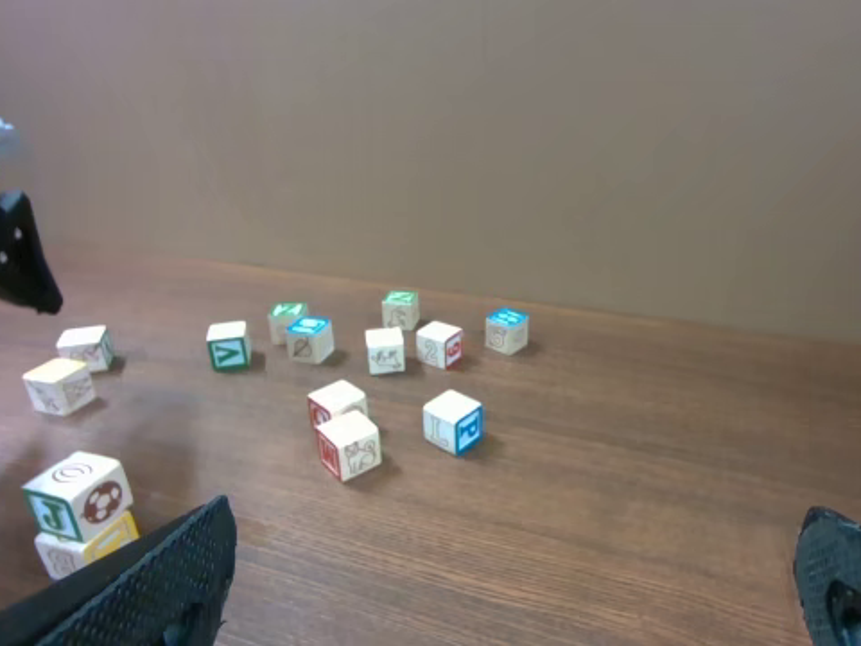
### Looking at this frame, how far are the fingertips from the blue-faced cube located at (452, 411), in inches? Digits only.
12.1

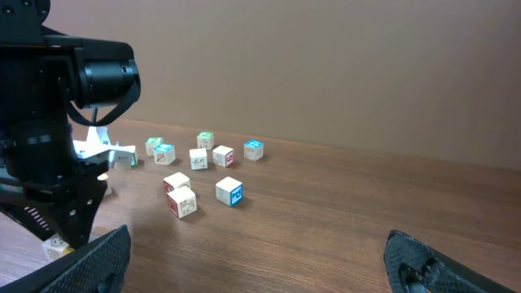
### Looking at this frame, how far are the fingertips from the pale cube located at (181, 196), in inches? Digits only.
11.8

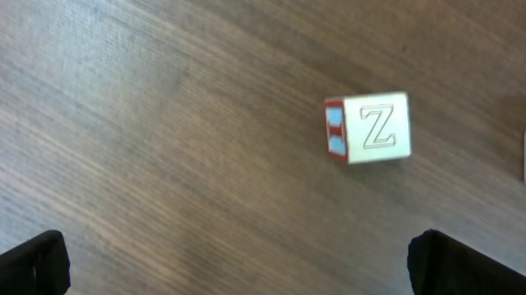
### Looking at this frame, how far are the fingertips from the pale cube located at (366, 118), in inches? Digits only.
3.7

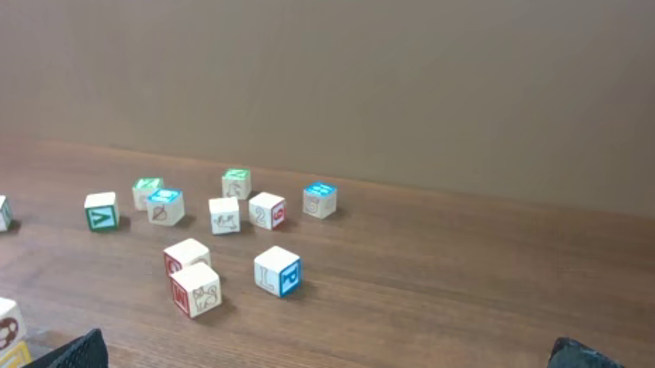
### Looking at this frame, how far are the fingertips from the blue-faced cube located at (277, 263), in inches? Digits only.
12.1

